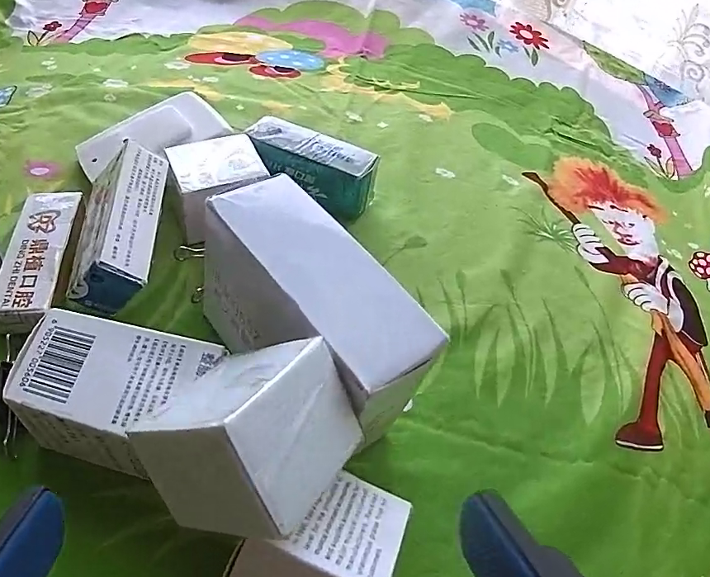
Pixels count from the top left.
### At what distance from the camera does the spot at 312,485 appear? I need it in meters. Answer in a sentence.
The camera sees the spot at 312,485 at a depth of 0.117 meters.

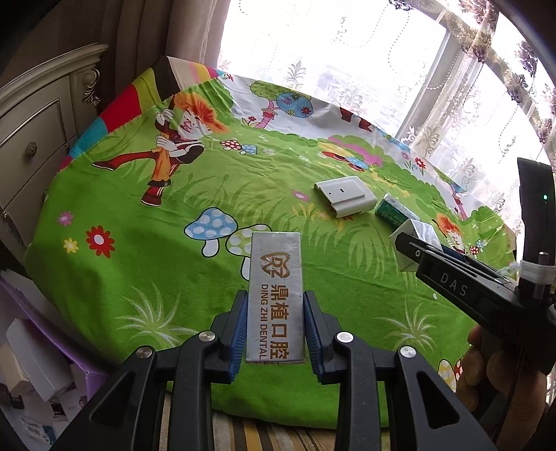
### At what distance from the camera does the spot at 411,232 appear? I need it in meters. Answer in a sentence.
The camera sees the spot at 411,232 at a depth of 0.165 meters.

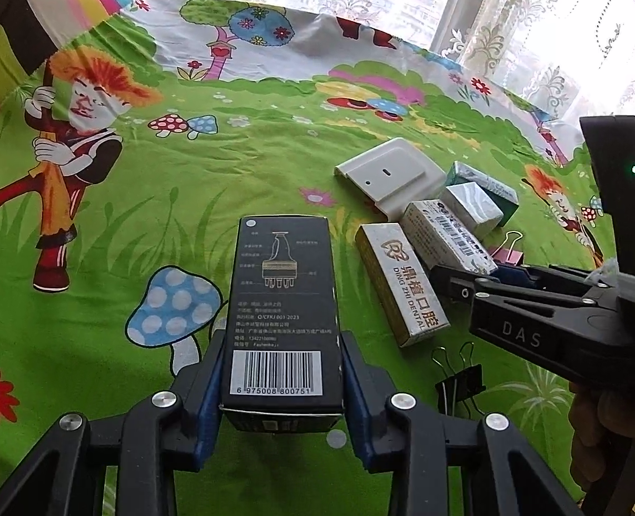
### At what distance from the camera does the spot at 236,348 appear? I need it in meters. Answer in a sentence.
The camera sees the spot at 236,348 at a depth of 0.096 meters.

